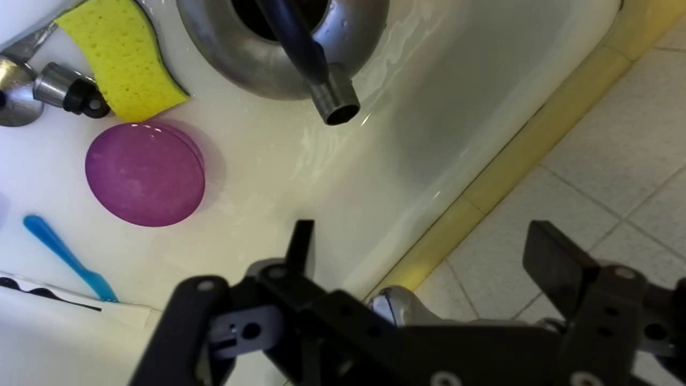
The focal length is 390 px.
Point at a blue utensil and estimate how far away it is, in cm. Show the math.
Pixel: (36, 225)
Opposite edges: (27, 216), (116, 302)
Size in the image = √((116 − 27)² + (302 − 216)²) = 124 px
Physical size ≈ 15.1 cm
Depth = focal length × physical size / size in the image = 390 × 15.1 / 124 = 47.5 cm
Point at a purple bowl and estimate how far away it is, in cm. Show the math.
Pixel: (143, 157)
Opposite edges: (87, 178), (203, 171)
Size in the image = √((203 − 87)² + (178 − 171)²) = 116 px
Physical size ≈ 11.9 cm
Depth = focal length × physical size / size in the image = 390 × 11.9 / 116 = 40.0 cm
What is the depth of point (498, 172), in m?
0.328
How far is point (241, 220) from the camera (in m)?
0.502
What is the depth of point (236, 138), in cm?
45.5
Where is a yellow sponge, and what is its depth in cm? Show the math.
Pixel: (105, 24)
Opposite edges: (95, 76), (156, 37)
Size in the image = √((156 − 95)² + (76 − 37)²) = 72 px
Physical size ≈ 7.4 cm
Depth = focal length × physical size / size in the image = 390 × 7.4 / 72 = 40.1 cm
